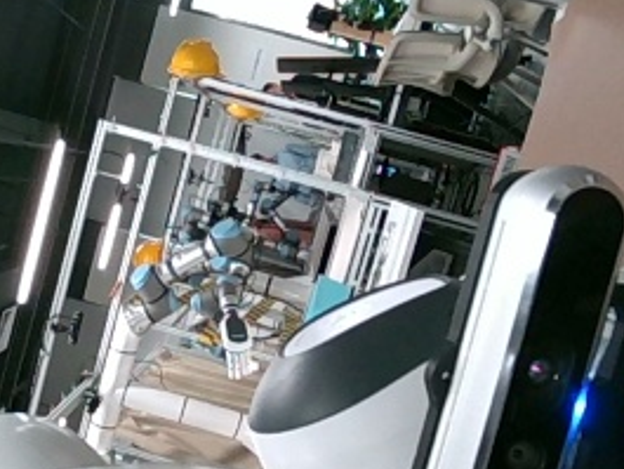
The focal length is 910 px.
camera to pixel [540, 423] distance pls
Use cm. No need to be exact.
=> 22
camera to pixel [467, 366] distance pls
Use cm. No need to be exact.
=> 23
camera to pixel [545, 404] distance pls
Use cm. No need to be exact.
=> 22
